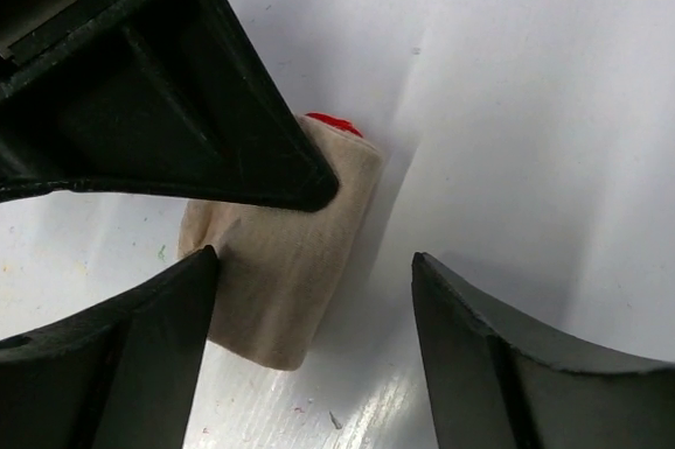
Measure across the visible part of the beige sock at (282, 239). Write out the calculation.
Physical size ≈ 6.2 cm
Edge pixels: (188, 204), (345, 264)
Size in the image = √((345 - 188)² + (264 - 204)²) = 168 px
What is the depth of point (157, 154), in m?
0.124
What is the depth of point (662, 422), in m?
0.042
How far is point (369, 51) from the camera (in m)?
0.197
